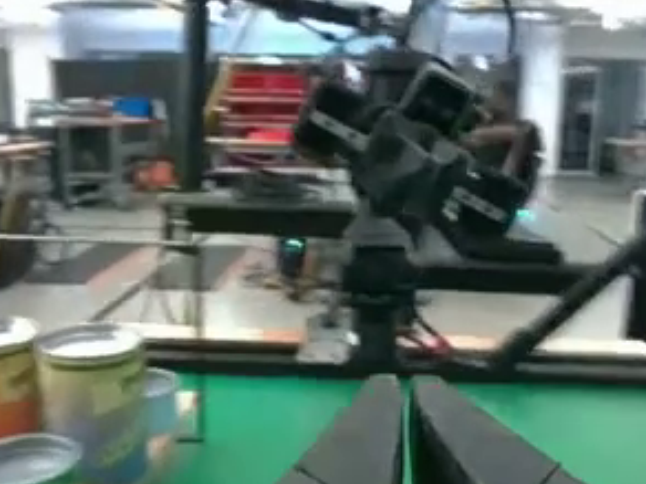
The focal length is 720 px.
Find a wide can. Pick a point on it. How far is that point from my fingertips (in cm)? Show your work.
Where the fingertips would meet: at (406, 406), depth ≈ 11.0 cm
Wide can: at (91, 352), depth ≈ 44.6 cm
Ahead = object depth − fingertip depth = 44.6 − 11.0 = 33.6 cm
Right of the fingertips ≈ -16.5 cm
Down from the fingertips ≈ 2.6 cm
Straight-line distance = √(ahead² + right² + down²) = √(33.6² + (-16.5)² + 2.6²) = 37.5 cm
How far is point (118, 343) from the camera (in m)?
0.461
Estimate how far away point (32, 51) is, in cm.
486.2
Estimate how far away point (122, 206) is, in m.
5.208
